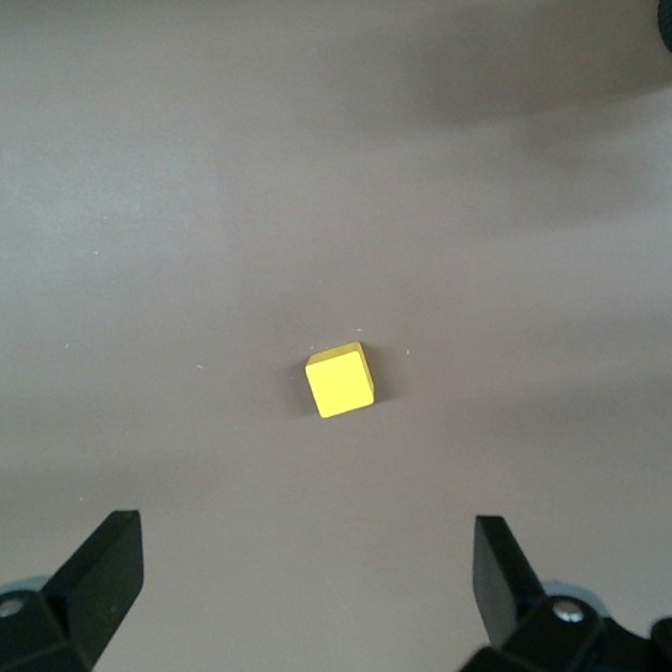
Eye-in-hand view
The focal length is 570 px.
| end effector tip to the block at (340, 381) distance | 32.7 cm |
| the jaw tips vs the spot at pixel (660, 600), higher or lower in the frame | higher |
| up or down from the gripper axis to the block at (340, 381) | down |
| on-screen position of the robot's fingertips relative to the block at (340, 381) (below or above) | below |
